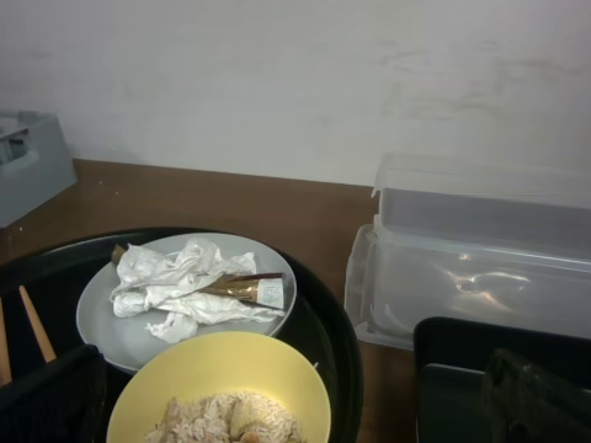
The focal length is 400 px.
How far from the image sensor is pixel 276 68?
56.7cm

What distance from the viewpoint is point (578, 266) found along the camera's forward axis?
261 mm

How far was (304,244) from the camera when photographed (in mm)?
472

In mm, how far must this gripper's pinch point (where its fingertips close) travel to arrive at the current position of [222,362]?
191

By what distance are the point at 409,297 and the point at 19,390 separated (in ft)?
0.93

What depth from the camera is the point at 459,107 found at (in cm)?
54.7

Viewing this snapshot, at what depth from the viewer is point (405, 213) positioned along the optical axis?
454 millimetres

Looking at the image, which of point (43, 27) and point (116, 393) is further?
point (43, 27)

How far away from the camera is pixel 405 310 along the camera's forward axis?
32.3 centimetres

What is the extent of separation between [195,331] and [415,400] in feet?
0.60

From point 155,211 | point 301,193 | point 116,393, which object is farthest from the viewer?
point 301,193

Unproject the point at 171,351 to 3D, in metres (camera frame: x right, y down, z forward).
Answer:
(-0.080, 0.084, 0.256)

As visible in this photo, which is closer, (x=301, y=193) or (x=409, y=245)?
(x=409, y=245)

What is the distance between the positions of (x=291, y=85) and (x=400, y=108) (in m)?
0.16

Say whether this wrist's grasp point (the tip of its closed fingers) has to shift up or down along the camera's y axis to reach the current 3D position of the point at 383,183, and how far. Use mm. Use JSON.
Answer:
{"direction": "up", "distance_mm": 72}

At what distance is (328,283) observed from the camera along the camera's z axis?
16.09 inches

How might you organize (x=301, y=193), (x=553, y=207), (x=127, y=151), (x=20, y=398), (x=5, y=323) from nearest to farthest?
1. (x=20, y=398)
2. (x=5, y=323)
3. (x=553, y=207)
4. (x=301, y=193)
5. (x=127, y=151)

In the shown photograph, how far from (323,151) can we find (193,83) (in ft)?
0.72

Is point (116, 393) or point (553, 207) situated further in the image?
point (553, 207)

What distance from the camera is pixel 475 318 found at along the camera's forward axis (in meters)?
0.31

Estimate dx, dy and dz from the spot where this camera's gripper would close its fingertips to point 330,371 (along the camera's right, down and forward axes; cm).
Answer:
(2.8, 7.9, 21.0)

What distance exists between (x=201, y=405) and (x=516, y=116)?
20.72 inches

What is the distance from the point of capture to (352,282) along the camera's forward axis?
0.41m

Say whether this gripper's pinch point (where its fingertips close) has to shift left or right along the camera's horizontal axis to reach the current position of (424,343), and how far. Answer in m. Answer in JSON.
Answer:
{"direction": "right", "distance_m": 0.098}

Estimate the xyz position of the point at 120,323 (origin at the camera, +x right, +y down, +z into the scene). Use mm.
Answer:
(-152, 88, 345)

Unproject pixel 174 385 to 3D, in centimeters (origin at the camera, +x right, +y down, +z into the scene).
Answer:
(-7.8, 10.6, 25.7)
